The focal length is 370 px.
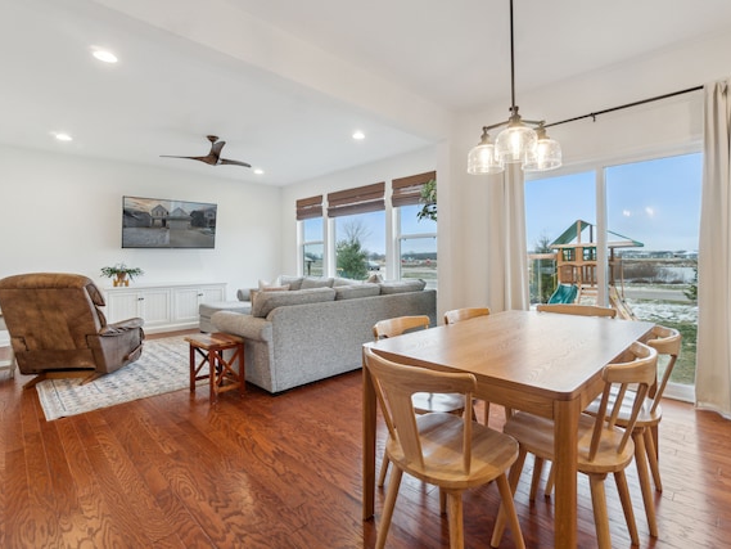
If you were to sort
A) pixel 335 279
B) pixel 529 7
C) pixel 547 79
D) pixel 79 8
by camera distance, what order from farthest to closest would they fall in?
pixel 335 279, pixel 547 79, pixel 529 7, pixel 79 8

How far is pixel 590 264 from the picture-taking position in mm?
3377

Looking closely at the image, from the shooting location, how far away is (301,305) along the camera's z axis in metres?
3.34

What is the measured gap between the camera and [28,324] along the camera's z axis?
3.34 metres

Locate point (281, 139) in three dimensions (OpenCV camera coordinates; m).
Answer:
(-1.06, -1.73, 4.82)

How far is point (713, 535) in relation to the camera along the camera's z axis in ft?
4.87

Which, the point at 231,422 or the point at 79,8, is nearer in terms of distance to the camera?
the point at 79,8

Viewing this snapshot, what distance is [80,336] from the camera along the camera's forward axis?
3418 millimetres

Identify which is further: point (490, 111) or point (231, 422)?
point (490, 111)

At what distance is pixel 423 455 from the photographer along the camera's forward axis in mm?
1307

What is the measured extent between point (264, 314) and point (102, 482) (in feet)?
5.06

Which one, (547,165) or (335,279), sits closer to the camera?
(547,165)

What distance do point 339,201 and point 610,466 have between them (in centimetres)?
571

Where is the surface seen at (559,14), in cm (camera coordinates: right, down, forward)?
(127, -170, 242)

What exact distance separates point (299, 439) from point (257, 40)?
2.60m

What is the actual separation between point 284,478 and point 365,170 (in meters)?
4.97

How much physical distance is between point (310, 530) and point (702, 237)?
3207mm

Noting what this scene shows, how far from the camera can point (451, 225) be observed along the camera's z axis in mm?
3912

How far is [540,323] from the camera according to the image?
223 centimetres

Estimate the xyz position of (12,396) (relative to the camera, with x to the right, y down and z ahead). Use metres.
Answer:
(-2.93, 1.01, 3.19)

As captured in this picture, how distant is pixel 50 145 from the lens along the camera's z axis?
509cm

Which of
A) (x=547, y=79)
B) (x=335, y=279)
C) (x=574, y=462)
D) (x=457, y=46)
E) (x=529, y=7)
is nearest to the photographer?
(x=574, y=462)

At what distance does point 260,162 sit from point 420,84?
332 centimetres
